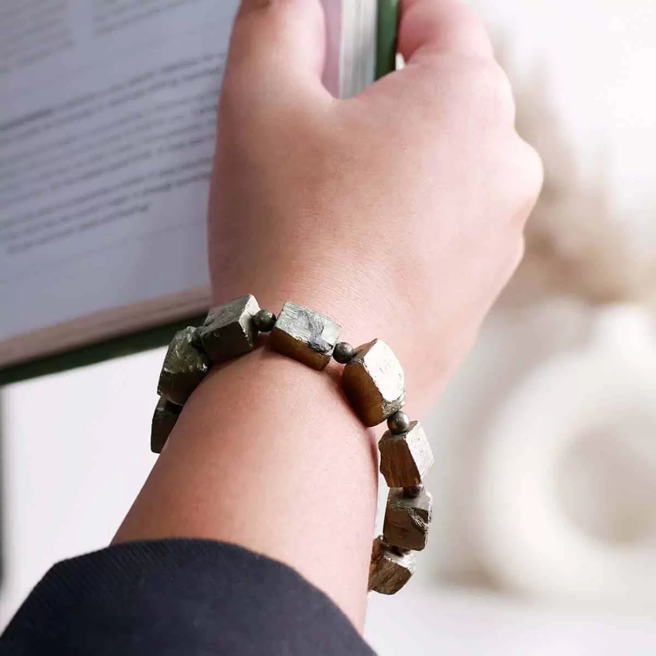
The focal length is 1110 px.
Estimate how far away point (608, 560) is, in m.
0.383
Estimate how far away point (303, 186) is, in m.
0.310
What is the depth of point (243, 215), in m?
0.320
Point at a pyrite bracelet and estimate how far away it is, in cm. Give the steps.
Pixel: (360, 390)
Endpoints: (211, 313), (431, 505)
Apparent size = √((431 - 211)² + (505 - 313)²) = 292 px
Real size ≈ 7.2 cm
Depth = focal length · real size / apparent size = 1110 · 7.2 / 292 = 27.4 cm
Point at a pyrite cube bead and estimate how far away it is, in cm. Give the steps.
Pixel: (375, 382)
Endpoints: (372, 341), (376, 425)
Apparent size = √((376 - 372)² + (425 - 341)²) = 84 px
Real size ≈ 2.0 cm
Depth = focal length · real size / apparent size = 1110 · 2.0 / 84 = 26.4 cm
